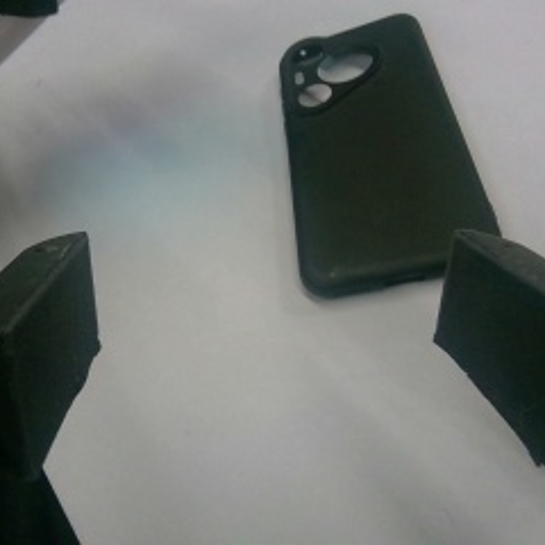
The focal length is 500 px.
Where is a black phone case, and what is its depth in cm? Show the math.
Pixel: (384, 185)
Edge pixels: (291, 178), (460, 134)
Apparent size = √((460 - 291)² + (178 - 134)²) = 175 px
Actual size ≈ 7.5 cm
Depth = focal length · actual size / apparent size = 500 · 7.5 / 175 = 21.4 cm
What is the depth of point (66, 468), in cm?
20.6
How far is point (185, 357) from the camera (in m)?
0.213
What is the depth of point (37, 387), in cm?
7.6
